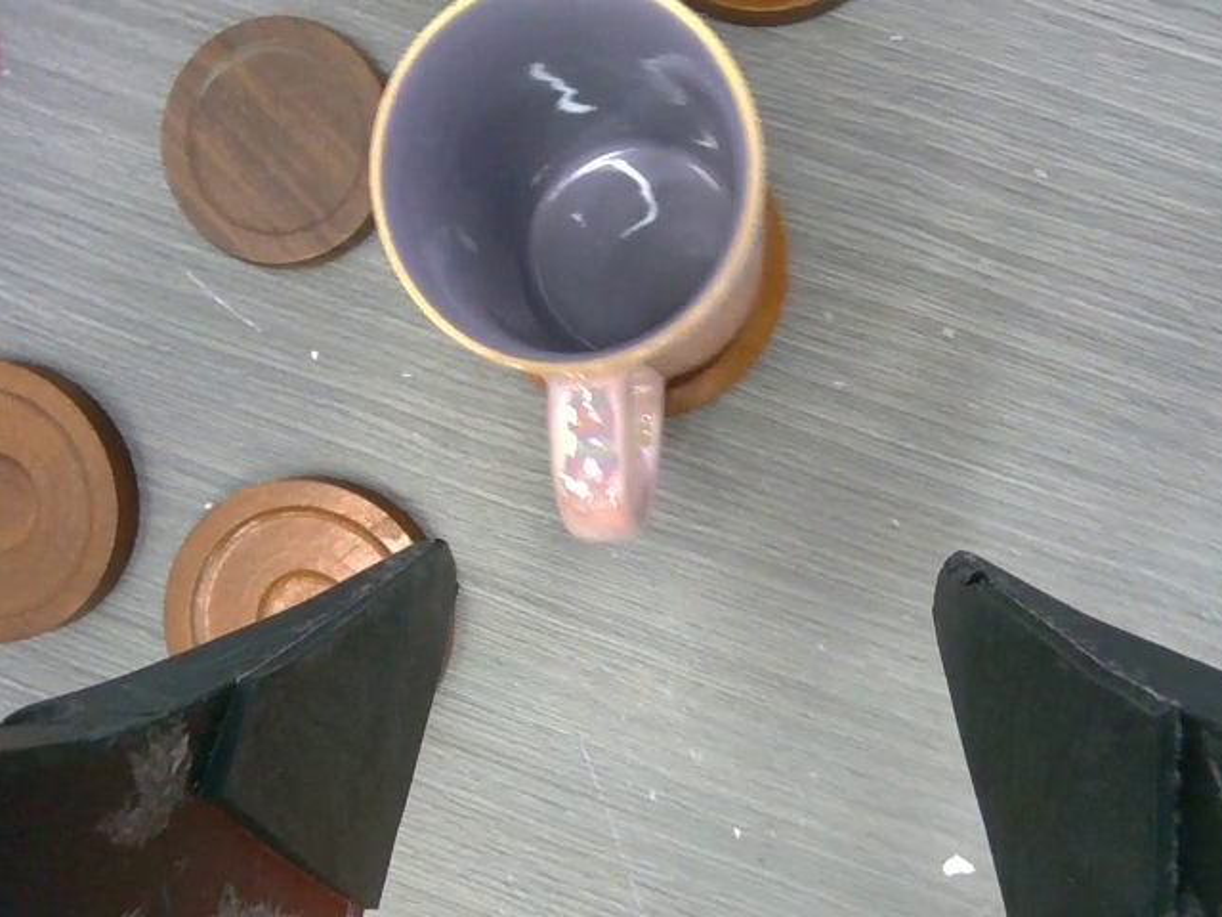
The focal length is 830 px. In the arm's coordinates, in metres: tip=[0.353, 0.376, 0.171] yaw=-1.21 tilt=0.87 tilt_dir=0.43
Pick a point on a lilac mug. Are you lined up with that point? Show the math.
Lilac mug: at (556, 306)
Going straight down, the gripper lands at: (729, 513)
Gap right in the image ≈ -0.062 m
Gap up in the image ≈ 0.076 m
Image right, in the arm's axes = (cos(yaw), sin(yaw)) = (cos(-1.21), sin(-1.21)) = (0.353, -0.936)
Image up, in the arm's axes = (-sin(yaw), cos(yaw)) = (0.936, 0.353)
Move = gap right × image right + gap up × image up = -0.062 × (0.353, -0.936) + 0.076 × (0.936, 0.353) = (0.049, 0.085) m
Target = tip + move = (0.353, 0.376) + (0.049, 0.085) = (0.402, 0.461) m
Length of the move = √(0.049² + 0.085²) = 0.098 m
Lined up (within 0.02 m)? 0.098 ≥ 0.02, so no
